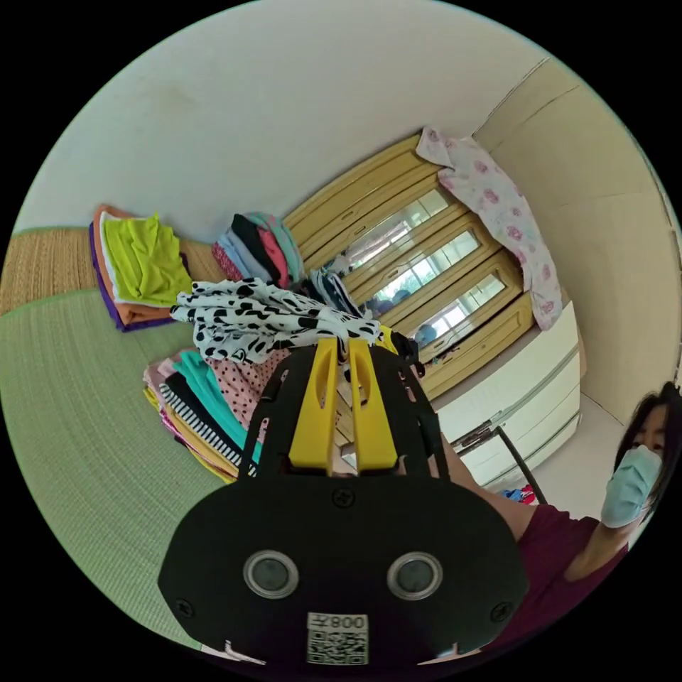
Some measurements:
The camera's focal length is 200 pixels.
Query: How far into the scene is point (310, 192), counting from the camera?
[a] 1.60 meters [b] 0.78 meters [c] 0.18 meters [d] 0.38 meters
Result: a
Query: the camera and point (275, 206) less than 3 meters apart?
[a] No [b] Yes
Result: b
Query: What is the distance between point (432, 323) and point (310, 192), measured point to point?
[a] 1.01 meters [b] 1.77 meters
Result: b
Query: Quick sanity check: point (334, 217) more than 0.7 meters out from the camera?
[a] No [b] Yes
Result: b
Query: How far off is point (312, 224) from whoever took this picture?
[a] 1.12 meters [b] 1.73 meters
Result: b
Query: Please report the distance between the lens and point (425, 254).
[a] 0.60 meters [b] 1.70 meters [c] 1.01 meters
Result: b
